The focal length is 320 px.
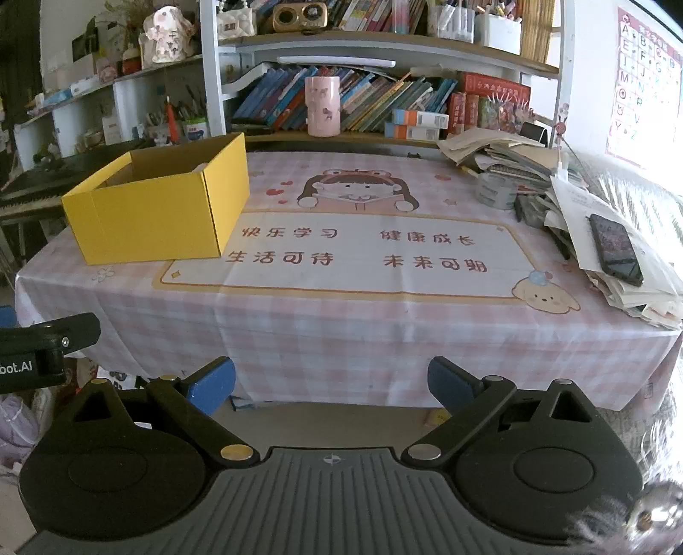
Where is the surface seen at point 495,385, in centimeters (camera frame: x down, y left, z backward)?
(3.0, -4.8, -8.1)

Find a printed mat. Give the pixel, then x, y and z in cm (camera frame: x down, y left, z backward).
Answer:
(342, 252), at (-4.1, -1.5, -40.9)

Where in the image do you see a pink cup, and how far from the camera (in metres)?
[322, 107], 0.724 metres

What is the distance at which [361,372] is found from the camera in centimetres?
36.7

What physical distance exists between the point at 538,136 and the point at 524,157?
0.191m

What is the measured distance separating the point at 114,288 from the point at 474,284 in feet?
1.500

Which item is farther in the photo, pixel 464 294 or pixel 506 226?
pixel 506 226

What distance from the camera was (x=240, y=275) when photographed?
373 mm

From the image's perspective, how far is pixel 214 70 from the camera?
66.9 centimetres

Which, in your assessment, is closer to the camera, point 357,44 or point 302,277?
point 302,277

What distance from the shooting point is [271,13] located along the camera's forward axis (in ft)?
2.050

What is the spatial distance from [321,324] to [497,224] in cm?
36.2

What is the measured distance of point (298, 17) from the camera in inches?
23.19

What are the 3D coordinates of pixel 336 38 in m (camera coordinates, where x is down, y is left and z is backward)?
(-0.621, -0.015, -0.632)

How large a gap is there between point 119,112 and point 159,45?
349 mm

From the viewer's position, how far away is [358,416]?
981mm

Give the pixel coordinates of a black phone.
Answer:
[615, 248]

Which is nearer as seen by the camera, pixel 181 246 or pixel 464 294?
pixel 464 294

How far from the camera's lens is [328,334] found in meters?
0.334

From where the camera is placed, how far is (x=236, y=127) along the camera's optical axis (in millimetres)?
821
